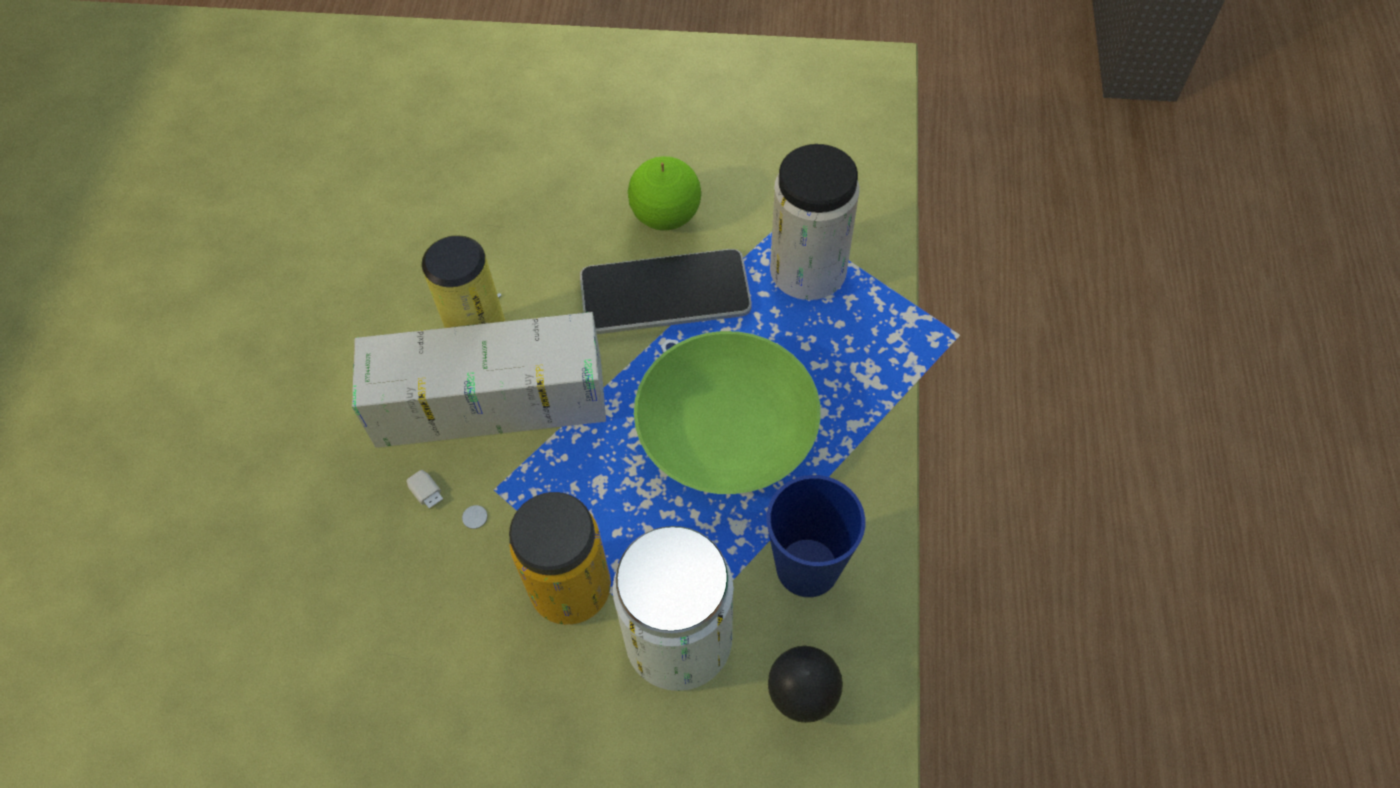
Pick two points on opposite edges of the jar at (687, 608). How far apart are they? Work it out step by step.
Physical span ≈ 8.1 cm
Endpoints: (616, 608), (732, 608)
Apparent span = 732 - 616 = 116 px
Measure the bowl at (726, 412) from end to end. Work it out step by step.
Physical span ≈ 16.0 cm
Endpoints: (634, 412), (819, 412)
Apparent span = 819 - 634 = 185 px
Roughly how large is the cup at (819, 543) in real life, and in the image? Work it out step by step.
Physical span ≈ 9.1 cm
Endpoints: (806, 475), (829, 589)
Apparent span = √((829 - 806)² + (589 - 475)²) = 116 px
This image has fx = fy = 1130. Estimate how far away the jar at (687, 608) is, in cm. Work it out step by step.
Depth = focal length · physical span / apparent span = 1130 · 8.1 / 116 = 78.9 cm
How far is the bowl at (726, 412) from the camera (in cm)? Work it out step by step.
Depth = focal length · physical span / apparent span = 1130 · 16.0 / 185 = 97.7 cm
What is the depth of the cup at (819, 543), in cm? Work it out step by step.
Depth = focal length · physical span / apparent span = 1130 · 9.1 / 116 = 88.6 cm
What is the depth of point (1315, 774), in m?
1.560
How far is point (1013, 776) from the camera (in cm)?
156.6
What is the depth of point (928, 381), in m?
1.886
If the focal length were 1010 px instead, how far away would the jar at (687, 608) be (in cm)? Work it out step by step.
Depth = focal length · physical span / apparent span = 1010 · 8.1 / 116 = 70.5 cm
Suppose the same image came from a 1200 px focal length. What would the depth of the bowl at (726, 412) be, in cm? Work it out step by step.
Depth = focal length · physical span / apparent span = 1200 · 16.0 / 185 = 103.8 cm
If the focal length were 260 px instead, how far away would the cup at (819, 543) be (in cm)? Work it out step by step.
Depth = focal length · physical span / apparent span = 260 · 9.1 / 116 = 20.4 cm
